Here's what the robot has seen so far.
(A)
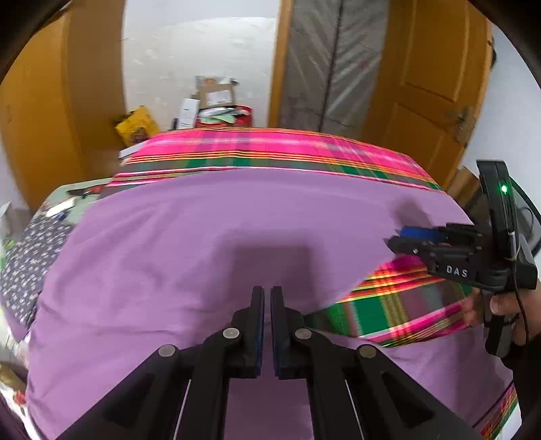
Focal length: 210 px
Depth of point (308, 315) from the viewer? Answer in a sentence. Point (308, 315) is at a depth of 0.17 m.
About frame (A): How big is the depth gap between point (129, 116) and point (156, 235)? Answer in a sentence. Taking point (156, 235) as the reference, point (129, 116) is farther away by 0.65 m.
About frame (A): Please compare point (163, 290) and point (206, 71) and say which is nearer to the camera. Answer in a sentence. Of point (163, 290) and point (206, 71), the shallower in depth is point (163, 290).
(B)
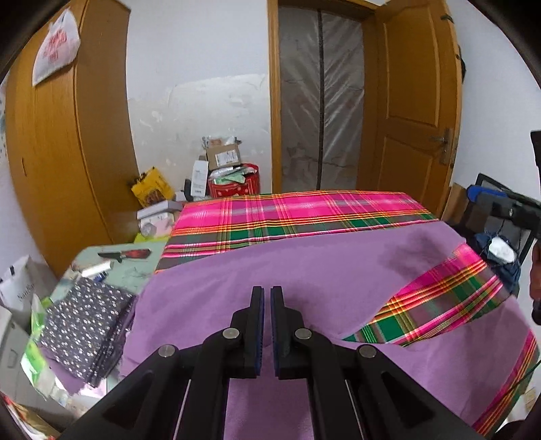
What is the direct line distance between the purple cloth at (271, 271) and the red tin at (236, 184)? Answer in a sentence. The distance from the purple cloth at (271, 271) to the red tin at (236, 184) is 0.86 m.
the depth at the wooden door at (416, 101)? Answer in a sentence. The wooden door at (416, 101) lies at roughly 0.75 m from the camera.
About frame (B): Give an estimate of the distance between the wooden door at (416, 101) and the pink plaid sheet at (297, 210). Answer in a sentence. The real-world distance between the wooden door at (416, 101) and the pink plaid sheet at (297, 210) is approximately 1.04 m.
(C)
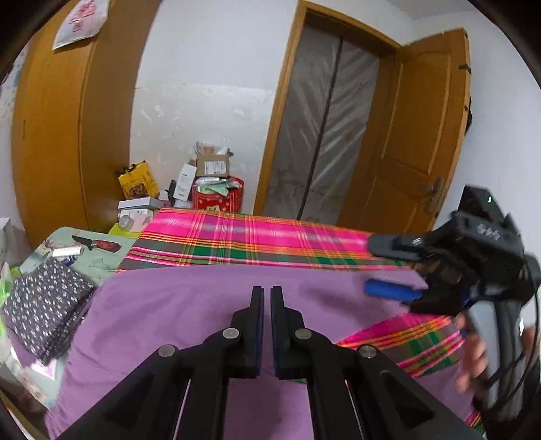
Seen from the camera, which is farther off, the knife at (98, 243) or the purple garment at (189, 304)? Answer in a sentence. When the knife at (98, 243) and the purple garment at (189, 304) are compared by camera distance, the farther is the knife.
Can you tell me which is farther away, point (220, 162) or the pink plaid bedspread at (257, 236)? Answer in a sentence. From the camera's viewpoint, the farther of point (220, 162) and the pink plaid bedspread at (257, 236) is point (220, 162).
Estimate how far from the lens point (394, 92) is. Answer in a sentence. Point (394, 92) lies at roughly 1.02 m from the camera.
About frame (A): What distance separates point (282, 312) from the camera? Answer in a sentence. As far as I can tell, point (282, 312) is 0.09 m from the camera.
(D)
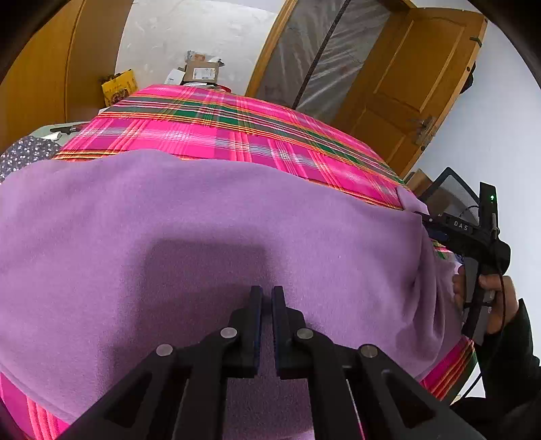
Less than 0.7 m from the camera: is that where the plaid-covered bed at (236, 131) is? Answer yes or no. Yes
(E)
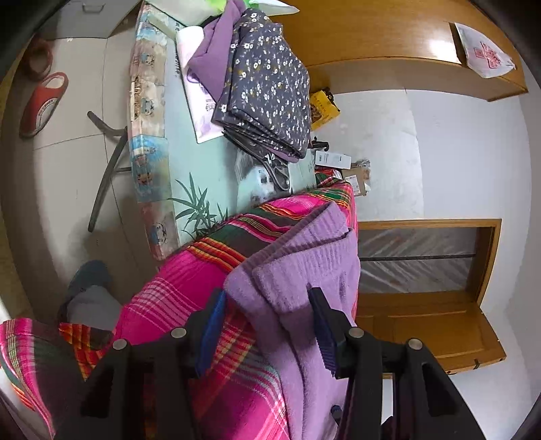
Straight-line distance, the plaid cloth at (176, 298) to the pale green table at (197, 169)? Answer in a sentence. The segment joining the plaid cloth at (176, 298) and the pale green table at (197, 169) has a length of 0.14 m.
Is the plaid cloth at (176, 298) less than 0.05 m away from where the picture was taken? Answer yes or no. No
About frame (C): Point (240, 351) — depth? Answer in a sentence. The scene depth at point (240, 351) is 0.07 m.
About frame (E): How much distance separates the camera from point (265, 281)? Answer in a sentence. The depth of point (265, 281) is 0.10 m.
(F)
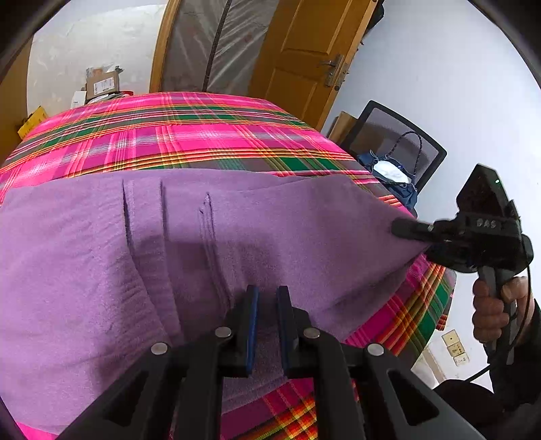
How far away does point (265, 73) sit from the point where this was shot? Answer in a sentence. Along the camera's viewing axis, point (265, 73) is 1.20 m out.
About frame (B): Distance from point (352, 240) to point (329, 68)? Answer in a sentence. Point (329, 68) and point (352, 240) sit about 1.60 m from each other.
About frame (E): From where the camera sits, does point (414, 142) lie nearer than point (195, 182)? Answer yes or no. No
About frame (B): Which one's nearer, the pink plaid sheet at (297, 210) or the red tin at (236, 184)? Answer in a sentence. Checking the pink plaid sheet at (297, 210) against the red tin at (236, 184), the one with less depth is the pink plaid sheet.
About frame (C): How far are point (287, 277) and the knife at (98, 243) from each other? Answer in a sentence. Between point (287, 277) and the knife at (98, 243), the distance is 0.60 m.
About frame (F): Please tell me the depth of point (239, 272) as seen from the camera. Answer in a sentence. Point (239, 272) sits 0.13 m from the camera.
